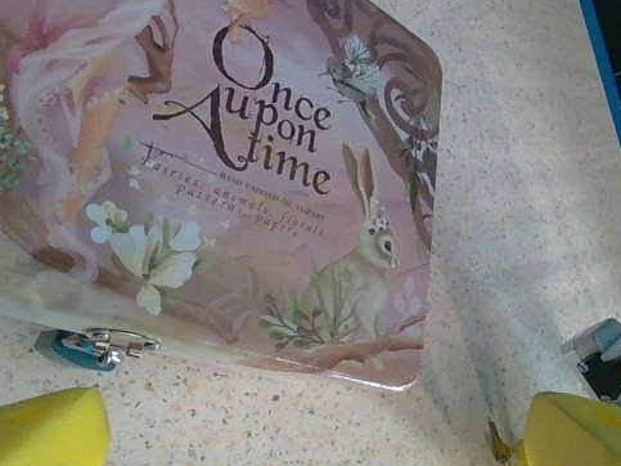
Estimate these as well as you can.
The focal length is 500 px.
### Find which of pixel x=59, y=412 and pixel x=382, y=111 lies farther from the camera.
Pixel x=382, y=111 is farther.

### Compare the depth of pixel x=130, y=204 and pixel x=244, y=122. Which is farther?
Pixel x=244, y=122, by depth.

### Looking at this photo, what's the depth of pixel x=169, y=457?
Depth: 22.5 cm.

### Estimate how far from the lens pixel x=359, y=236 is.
I'd estimate 20.6 cm.

